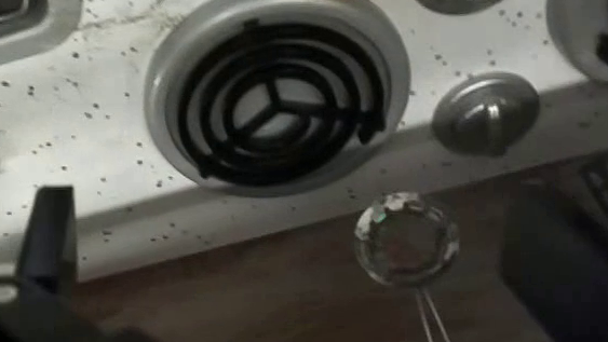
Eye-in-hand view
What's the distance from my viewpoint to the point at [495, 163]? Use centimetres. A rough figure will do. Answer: Depth: 46 centimetres.
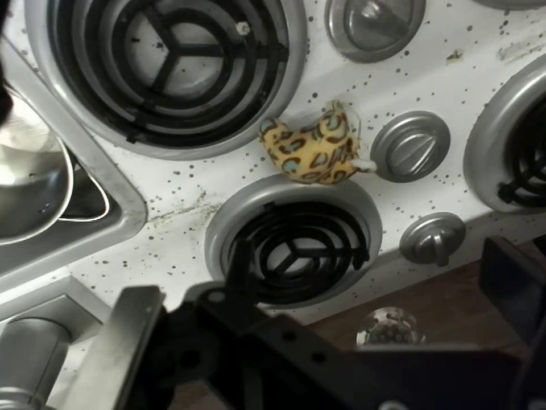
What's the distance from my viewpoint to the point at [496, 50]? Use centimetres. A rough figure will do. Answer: Depth: 23 centimetres.
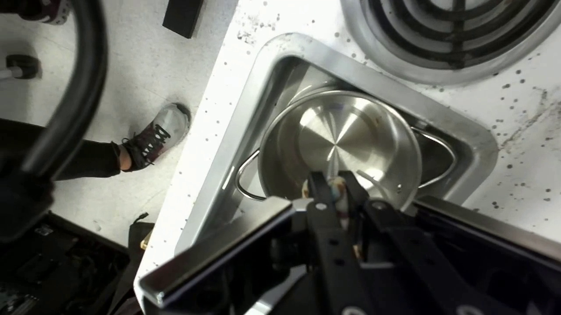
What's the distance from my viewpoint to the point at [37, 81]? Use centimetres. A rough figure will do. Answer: Depth: 98 centimetres.
